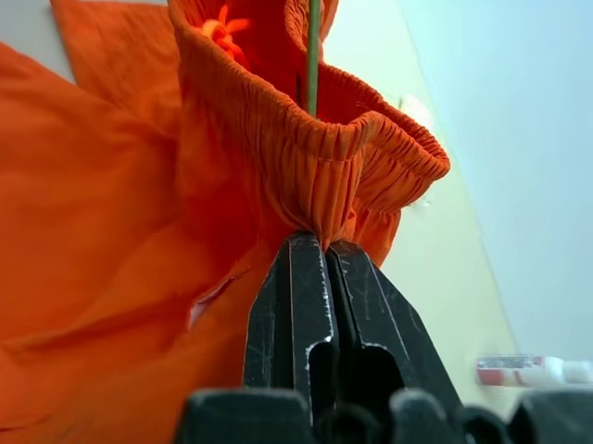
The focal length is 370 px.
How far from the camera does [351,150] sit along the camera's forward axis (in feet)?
0.27

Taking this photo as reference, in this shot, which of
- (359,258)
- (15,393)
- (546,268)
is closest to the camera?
(359,258)

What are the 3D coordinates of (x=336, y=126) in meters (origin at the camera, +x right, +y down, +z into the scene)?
(0.010, -0.021, 0.079)

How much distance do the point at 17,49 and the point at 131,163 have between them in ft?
0.35

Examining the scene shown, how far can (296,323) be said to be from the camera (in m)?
0.06

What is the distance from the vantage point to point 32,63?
231 mm

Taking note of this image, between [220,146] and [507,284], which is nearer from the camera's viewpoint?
[220,146]

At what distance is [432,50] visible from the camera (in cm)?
66.3

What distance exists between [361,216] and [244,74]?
0.178 ft

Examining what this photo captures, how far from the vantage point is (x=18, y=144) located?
0.725 ft

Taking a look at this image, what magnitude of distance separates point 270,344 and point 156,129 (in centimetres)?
21.9

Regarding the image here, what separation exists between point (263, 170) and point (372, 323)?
0.06 m

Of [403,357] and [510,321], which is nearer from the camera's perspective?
[403,357]

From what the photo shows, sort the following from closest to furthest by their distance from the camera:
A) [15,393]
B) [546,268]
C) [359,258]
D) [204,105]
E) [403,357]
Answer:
[403,357] < [359,258] < [204,105] < [15,393] < [546,268]

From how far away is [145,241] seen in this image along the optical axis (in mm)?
227

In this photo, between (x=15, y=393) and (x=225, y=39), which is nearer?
(x=225, y=39)

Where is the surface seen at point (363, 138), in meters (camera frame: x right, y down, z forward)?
(0.016, -0.019, 0.082)

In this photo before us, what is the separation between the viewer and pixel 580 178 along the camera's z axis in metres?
0.52

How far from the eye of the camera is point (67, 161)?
219 mm

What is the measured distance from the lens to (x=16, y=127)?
0.727 feet

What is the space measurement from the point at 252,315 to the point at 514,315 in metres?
0.65

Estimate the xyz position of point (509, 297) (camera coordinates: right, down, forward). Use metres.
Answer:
(0.352, 0.123, 0.586)
